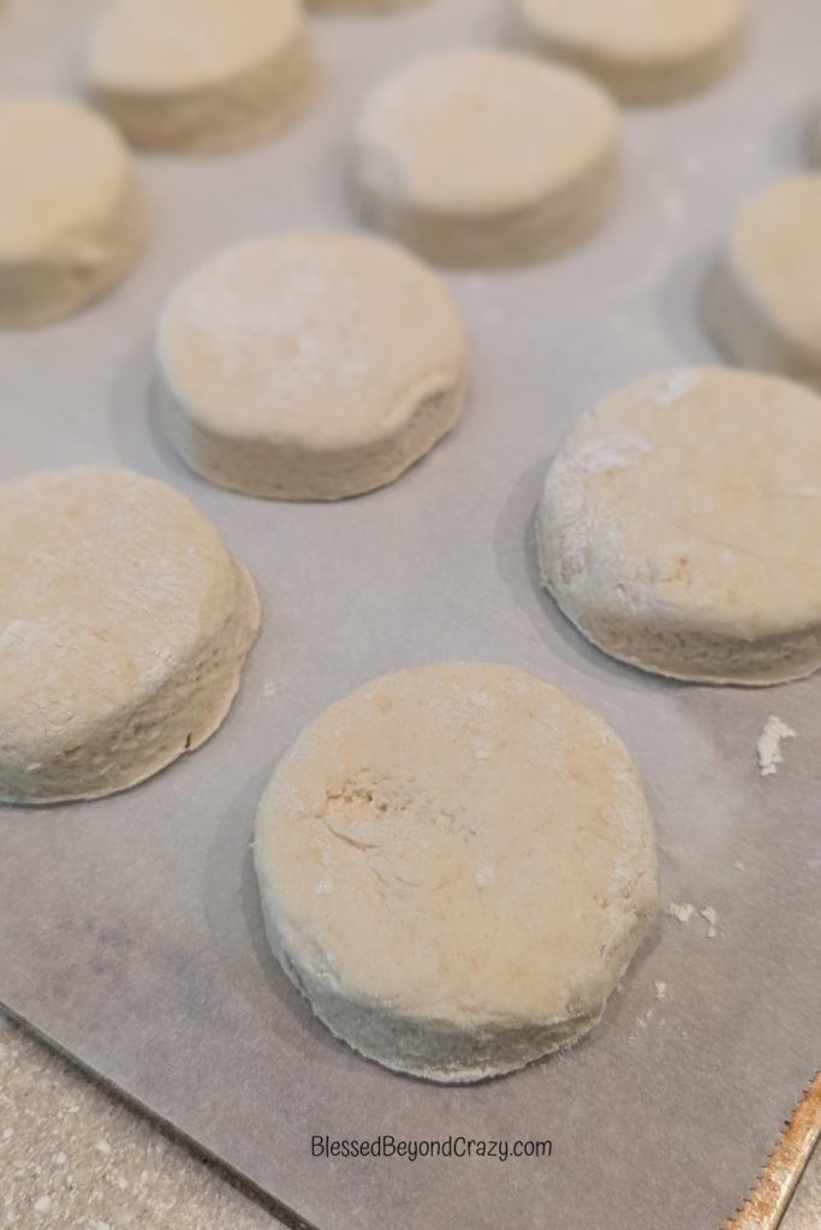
width (the raw biscuit dough near 457,869) = 6.6 centimetres.
the raw biscuit dough near 457,869 z distance from camera = 23.8 centimetres.
